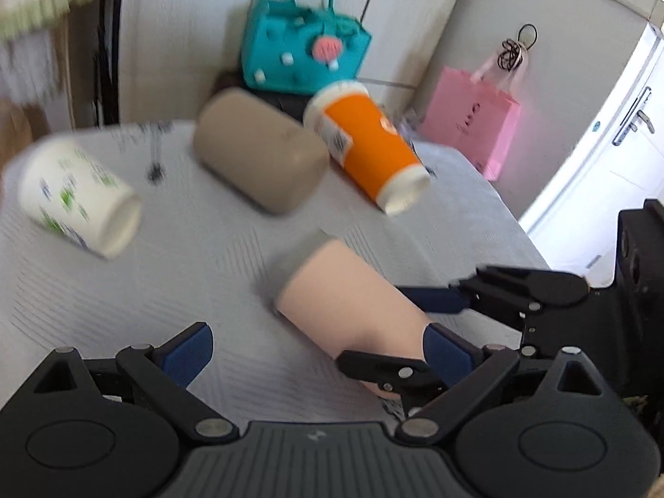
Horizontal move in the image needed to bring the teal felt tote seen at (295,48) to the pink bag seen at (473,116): right.
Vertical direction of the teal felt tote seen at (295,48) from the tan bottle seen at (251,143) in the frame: up
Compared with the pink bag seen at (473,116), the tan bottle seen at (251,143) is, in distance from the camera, closer.
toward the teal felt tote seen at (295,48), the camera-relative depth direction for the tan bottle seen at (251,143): farther
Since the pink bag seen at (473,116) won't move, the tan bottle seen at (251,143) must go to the right in the image to meet it.
